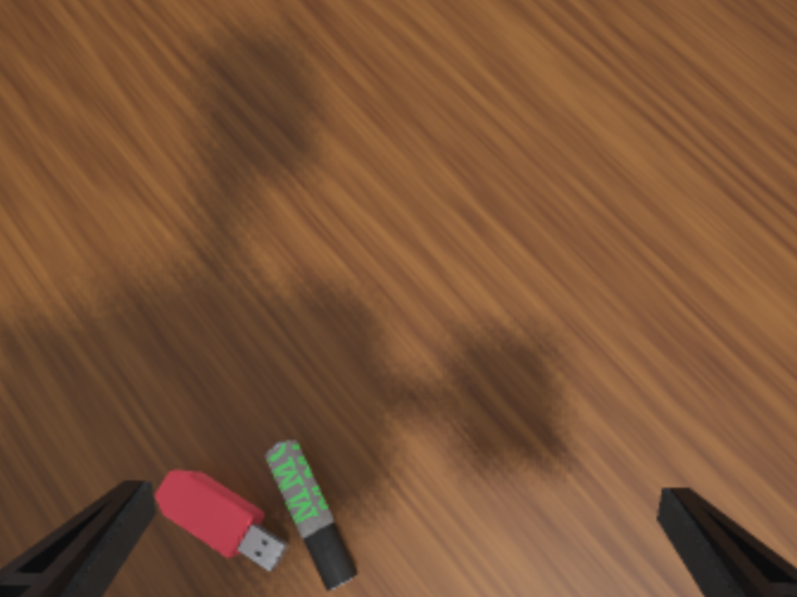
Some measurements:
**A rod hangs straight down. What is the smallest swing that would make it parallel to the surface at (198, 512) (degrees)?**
roughly 90 deg

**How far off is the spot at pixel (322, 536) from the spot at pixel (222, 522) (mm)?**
roughly 29 millimetres

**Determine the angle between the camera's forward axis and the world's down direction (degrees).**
roughly 16 deg

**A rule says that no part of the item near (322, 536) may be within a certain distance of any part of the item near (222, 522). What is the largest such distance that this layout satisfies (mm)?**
roughly 5 millimetres

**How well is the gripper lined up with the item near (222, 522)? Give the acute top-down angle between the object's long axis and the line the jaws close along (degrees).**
roughly 29 deg

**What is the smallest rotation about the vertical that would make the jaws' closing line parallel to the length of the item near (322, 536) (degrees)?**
roughly 61 deg

